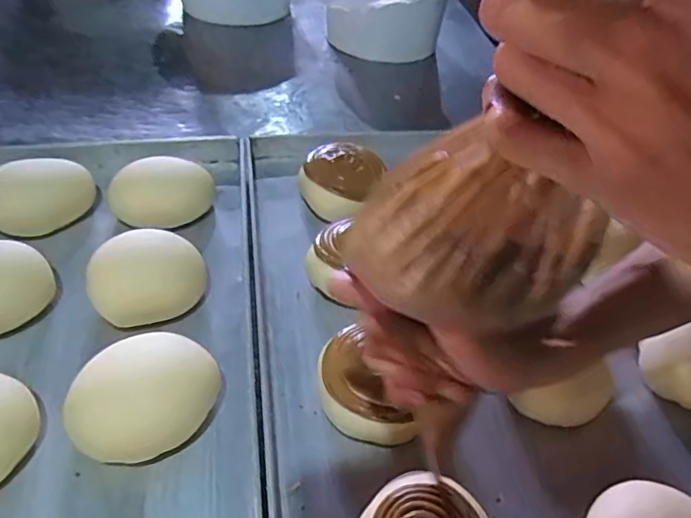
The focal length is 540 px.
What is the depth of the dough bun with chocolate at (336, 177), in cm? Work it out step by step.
Edges: (364, 146), (315, 215)
Physical span ≈ 9.4 cm
Span in pixels = √((364 - 315)² + (215 - 146)²) = 85 px
Depth = focal length × physical span / span in pixels = 540 × 9.4 / 85 = 59.7 cm
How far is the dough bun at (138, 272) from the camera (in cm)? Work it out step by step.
Edges: (85, 276), (207, 276)
Physical span ≈ 10.8 cm
Span in pixels = 207 - 85 = 122 px
Depth = focal length × physical span / span in pixels = 540 × 10.8 / 122 = 47.8 cm
